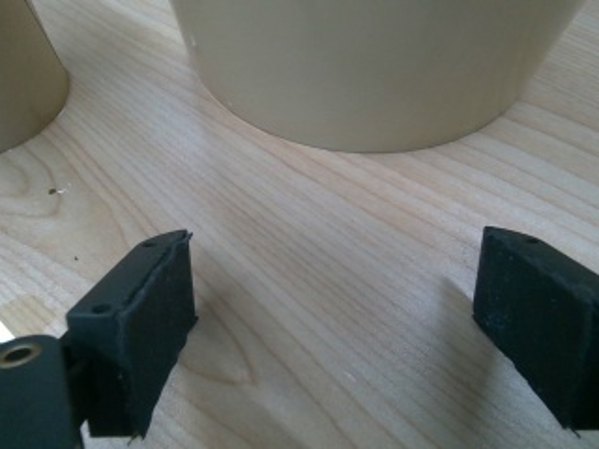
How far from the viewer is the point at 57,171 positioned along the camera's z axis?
0.128 m

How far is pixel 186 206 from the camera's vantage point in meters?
0.122

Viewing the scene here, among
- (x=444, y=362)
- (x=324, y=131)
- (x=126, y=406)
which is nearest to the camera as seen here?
(x=126, y=406)

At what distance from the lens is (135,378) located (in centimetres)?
6.1

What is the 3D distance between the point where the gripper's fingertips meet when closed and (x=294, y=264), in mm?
11

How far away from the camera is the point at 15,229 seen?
0.387 ft

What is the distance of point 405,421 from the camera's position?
9.3 centimetres

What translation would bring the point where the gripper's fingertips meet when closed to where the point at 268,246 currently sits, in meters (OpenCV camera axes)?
(-0.018, 0.000, 0.003)

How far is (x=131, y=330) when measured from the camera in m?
0.061

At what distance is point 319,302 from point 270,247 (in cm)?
2.1

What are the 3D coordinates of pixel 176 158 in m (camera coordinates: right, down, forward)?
(-0.039, -0.021, 0.131)

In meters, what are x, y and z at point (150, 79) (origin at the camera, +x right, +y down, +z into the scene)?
(-0.055, -0.053, 0.149)

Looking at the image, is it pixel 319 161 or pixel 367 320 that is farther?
pixel 319 161

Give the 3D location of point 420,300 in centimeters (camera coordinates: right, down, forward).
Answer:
(3.2, 2.0, 10.8)

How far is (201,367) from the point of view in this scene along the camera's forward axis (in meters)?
0.099

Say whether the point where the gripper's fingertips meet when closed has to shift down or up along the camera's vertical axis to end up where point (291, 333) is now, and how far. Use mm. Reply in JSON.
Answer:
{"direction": "down", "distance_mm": 21}

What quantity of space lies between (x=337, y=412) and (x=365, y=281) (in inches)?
1.33

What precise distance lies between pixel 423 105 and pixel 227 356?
0.085 meters

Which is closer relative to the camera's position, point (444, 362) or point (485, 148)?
point (444, 362)

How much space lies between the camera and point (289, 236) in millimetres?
117

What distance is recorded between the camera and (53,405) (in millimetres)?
47

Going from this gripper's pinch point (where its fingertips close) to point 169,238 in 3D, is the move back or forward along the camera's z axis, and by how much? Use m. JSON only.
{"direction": "back", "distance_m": 0.028}

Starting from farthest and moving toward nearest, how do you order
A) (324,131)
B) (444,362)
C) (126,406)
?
(324,131) > (444,362) > (126,406)

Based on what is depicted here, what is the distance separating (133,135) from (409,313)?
0.103 metres

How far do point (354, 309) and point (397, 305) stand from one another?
1.1 centimetres

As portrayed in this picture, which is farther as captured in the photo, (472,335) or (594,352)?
(472,335)

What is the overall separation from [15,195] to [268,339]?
90mm
